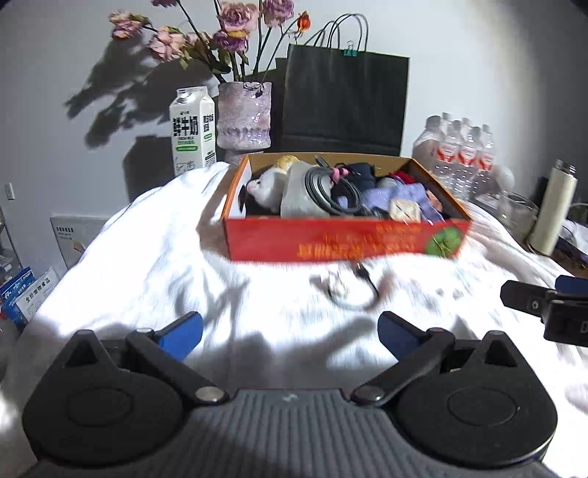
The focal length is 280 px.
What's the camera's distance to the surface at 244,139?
~53.9 cm

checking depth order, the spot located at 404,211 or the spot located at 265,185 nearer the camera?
the spot located at 404,211

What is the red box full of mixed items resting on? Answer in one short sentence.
The red box is resting on a white cloth.

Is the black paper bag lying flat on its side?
No, it's standing upright.

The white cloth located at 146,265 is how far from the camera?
~31.7 cm

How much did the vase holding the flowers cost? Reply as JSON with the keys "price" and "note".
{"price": null, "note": "The photo doesn't show what the vase cost, so I can't tell."}

